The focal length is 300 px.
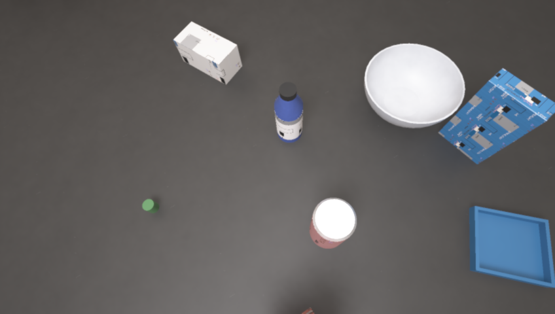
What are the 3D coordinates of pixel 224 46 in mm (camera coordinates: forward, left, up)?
(649, 117, 243)

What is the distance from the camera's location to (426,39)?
71.4 centimetres

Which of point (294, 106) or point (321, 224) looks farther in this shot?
point (294, 106)

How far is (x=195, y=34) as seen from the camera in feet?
2.19

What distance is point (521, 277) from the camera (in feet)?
1.61

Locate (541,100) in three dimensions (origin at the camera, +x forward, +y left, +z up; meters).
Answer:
(0.438, -0.391, 0.084)

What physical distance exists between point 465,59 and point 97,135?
33.82 inches

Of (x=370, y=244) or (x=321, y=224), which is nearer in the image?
(x=321, y=224)

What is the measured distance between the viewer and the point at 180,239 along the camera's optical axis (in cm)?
56.6

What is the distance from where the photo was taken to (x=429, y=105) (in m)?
0.63

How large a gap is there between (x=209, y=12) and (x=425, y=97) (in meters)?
0.58

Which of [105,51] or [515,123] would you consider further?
[105,51]

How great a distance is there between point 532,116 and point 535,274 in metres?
0.28

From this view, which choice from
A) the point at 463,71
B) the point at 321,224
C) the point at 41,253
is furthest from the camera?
the point at 463,71

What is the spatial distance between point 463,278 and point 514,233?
13.0 cm

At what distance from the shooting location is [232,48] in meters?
0.65

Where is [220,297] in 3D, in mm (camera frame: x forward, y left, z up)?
(523, 101, -249)

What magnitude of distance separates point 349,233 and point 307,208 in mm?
148

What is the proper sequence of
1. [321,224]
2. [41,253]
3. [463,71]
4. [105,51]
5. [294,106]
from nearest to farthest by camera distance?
1. [321,224]
2. [294,106]
3. [41,253]
4. [463,71]
5. [105,51]

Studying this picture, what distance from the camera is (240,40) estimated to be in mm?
745

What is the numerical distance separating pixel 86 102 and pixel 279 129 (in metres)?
0.47

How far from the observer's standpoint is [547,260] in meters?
0.50

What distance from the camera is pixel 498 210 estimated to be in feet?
1.75
